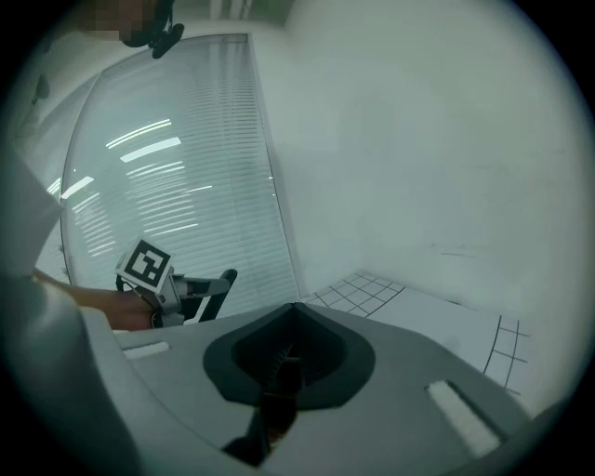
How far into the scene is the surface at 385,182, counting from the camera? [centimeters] 39.1 centimeters
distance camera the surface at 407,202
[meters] 0.340 meters
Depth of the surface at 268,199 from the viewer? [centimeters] 49.6 centimeters
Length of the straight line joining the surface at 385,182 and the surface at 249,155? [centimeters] 47.9 centimeters
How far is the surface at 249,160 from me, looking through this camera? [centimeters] 46.5 centimeters
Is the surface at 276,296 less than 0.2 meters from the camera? no
